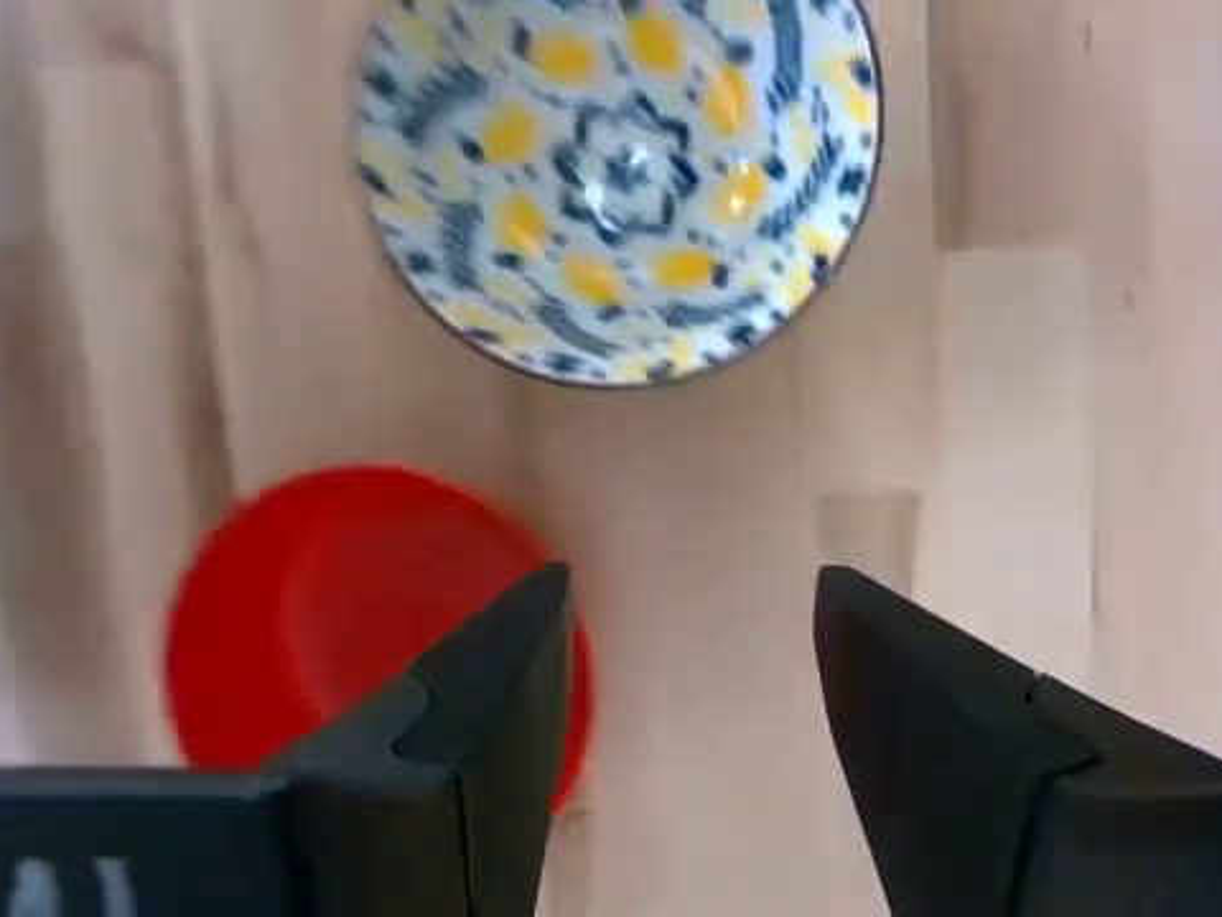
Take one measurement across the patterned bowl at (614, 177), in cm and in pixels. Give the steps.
Real size: about 12.3 cm
Edge pixels: (362, 194), (877, 194)
Size in the image = 877 - 362 = 515 px
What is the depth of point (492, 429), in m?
0.265
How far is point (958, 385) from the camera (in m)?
0.256
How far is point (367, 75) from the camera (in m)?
0.194
